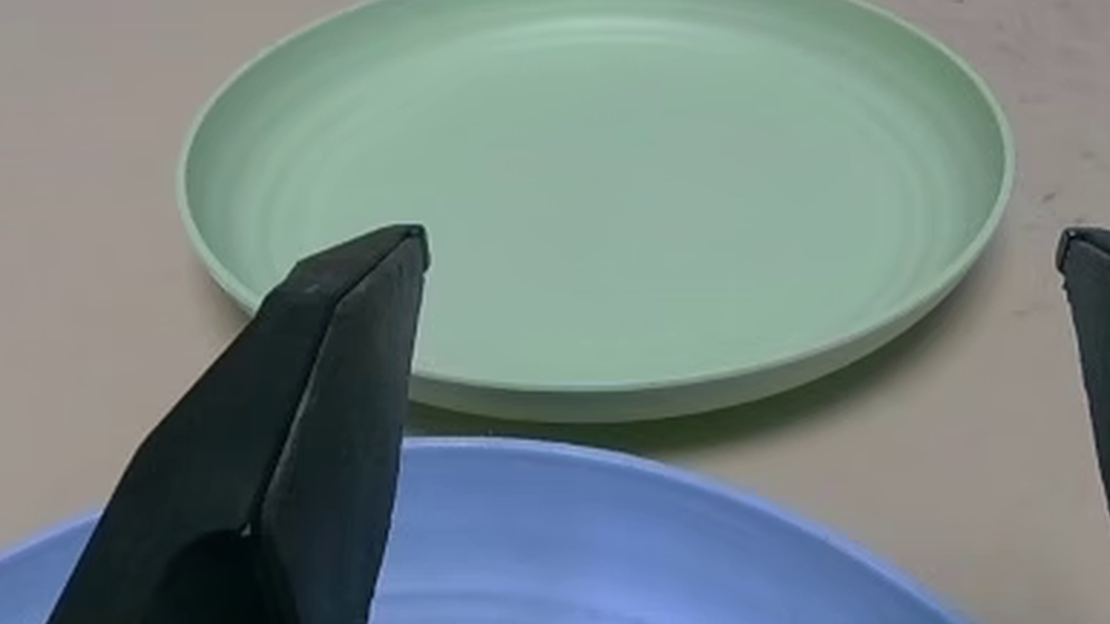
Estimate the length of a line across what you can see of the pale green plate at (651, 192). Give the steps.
Real span: about 17.7 cm
Endpoints: (182, 192), (1007, 192)
Apparent span = 1007 - 182 = 825 px
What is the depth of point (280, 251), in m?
0.249
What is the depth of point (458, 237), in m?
0.260
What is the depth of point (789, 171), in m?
0.281
